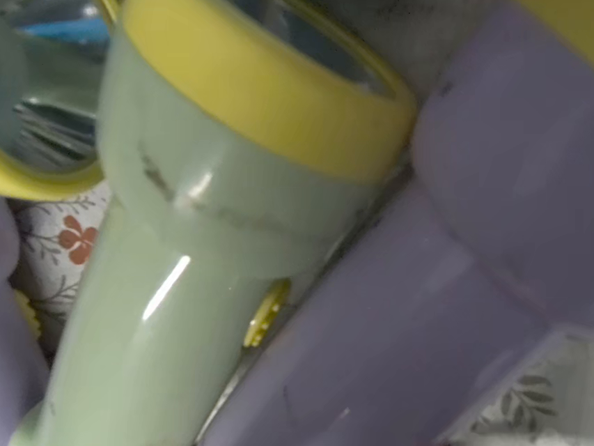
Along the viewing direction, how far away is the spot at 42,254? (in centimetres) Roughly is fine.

14cm

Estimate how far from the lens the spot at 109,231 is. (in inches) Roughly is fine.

3in

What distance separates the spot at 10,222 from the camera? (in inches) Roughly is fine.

5in

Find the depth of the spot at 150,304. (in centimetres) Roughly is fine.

8cm

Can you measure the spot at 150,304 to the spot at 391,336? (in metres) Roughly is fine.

0.04m

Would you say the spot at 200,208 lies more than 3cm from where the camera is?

yes

